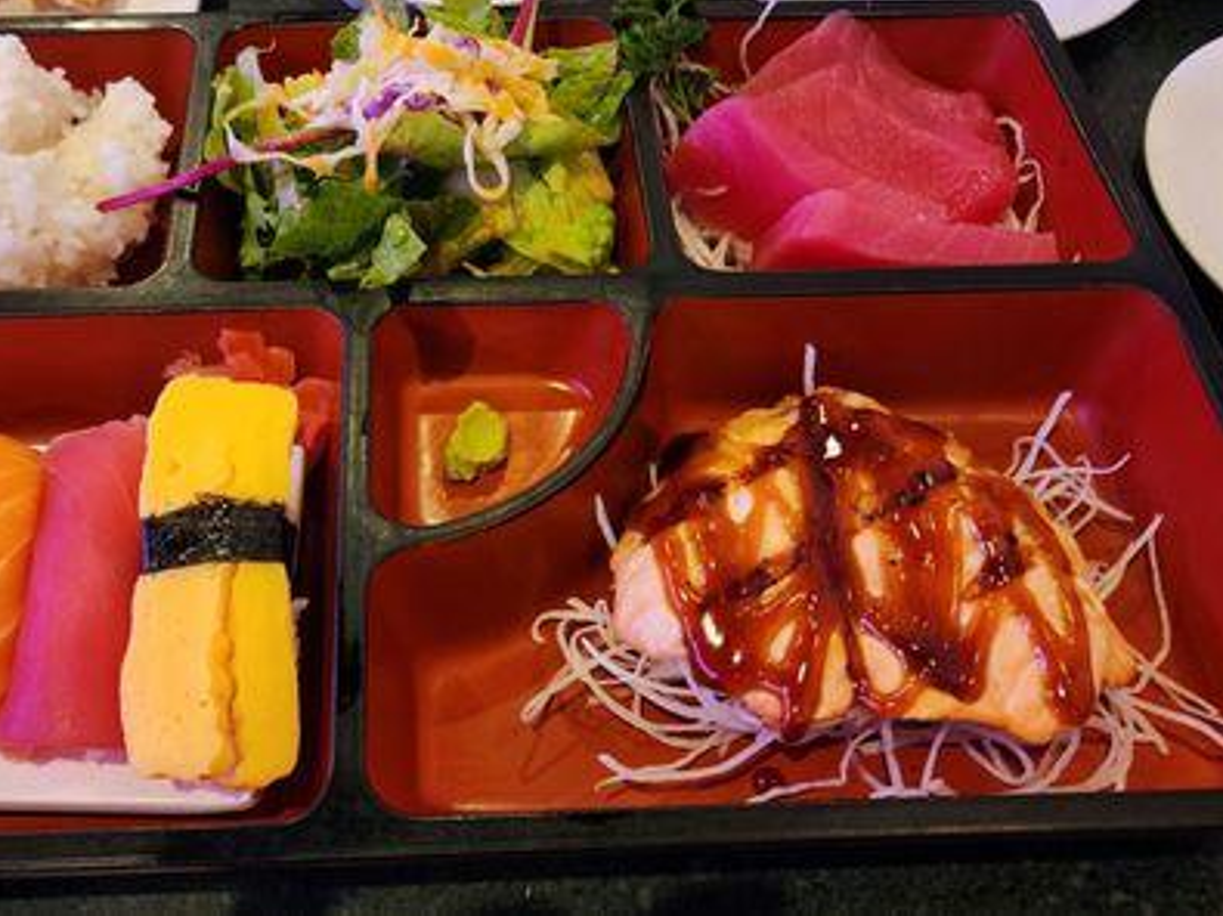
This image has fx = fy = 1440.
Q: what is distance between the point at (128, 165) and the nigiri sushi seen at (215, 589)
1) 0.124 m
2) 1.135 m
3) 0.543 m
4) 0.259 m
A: 1
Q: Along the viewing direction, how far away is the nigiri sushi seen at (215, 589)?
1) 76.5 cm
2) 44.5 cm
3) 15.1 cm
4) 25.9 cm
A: 4
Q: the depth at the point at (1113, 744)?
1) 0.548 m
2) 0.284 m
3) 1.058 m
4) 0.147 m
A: 2
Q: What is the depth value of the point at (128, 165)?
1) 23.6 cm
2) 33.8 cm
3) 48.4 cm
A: 2
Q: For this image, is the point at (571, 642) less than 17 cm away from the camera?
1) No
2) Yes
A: 1
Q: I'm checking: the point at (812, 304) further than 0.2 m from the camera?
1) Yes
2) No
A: 1
